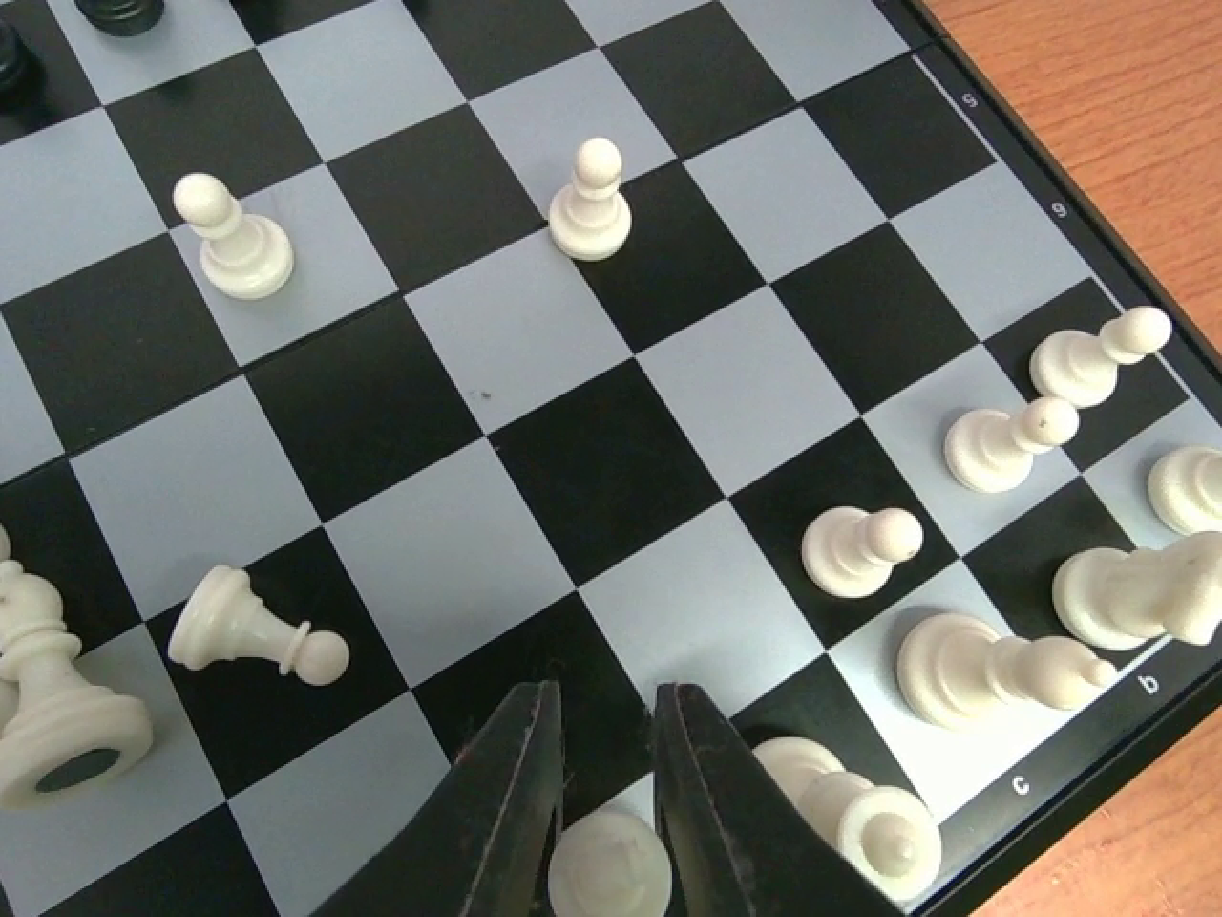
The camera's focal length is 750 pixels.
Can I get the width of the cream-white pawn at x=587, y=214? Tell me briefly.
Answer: The cream-white pawn at x=587, y=214: about 1.4 cm.
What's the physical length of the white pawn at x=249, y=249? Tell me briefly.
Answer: Probably 2.3 cm.
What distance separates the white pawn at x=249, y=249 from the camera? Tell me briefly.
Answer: Roughly 12.8 cm.
